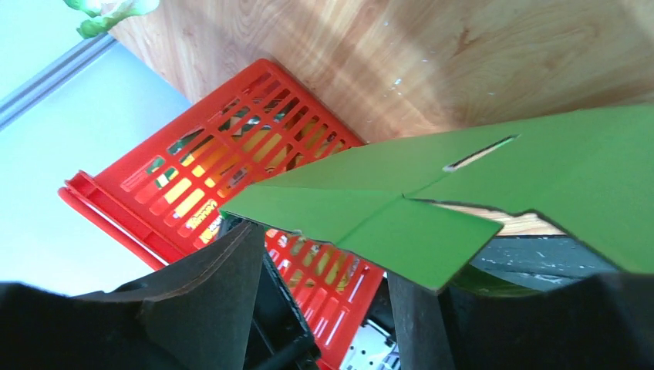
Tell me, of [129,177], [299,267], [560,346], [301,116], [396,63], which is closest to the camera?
[560,346]

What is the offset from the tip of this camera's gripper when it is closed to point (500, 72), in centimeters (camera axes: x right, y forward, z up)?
(12.4, 6.9, 9.2)

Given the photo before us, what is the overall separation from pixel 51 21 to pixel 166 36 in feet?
0.880

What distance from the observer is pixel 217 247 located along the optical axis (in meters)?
0.103

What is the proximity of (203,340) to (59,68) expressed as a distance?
85.7 centimetres

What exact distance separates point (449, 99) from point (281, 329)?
8.32 inches

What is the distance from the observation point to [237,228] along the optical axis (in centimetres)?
12.2

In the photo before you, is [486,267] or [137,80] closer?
[486,267]

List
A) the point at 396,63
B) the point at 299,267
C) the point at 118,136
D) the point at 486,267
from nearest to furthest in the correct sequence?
the point at 396,63
the point at 299,267
the point at 486,267
the point at 118,136

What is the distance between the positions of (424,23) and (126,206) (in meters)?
0.273

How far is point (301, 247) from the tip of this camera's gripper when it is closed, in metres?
0.199

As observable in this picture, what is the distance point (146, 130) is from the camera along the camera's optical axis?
0.749 m

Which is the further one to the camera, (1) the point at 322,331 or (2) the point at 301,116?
(2) the point at 301,116

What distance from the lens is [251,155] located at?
1.116ft

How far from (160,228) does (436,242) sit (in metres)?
0.266

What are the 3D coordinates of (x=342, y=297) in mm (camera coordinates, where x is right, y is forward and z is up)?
(19, 349, -121)

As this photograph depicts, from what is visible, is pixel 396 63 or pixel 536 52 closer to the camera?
pixel 536 52

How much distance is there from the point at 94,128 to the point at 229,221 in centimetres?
71.3

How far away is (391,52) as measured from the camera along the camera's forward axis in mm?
264

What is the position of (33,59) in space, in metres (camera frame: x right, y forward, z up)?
(-0.562, 0.635, 0.239)

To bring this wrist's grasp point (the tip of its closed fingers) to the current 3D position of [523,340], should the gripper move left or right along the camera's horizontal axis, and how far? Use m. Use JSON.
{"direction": "right", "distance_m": 0.035}

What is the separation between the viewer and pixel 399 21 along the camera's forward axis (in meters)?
0.237

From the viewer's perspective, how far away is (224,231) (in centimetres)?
18.1

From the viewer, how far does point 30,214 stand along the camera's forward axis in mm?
657

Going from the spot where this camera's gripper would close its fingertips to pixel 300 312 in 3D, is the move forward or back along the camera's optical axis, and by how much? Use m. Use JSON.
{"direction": "forward", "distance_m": 0.043}

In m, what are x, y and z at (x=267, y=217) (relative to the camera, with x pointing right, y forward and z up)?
(-0.024, 0.141, -0.015)

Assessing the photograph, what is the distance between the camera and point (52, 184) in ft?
2.220
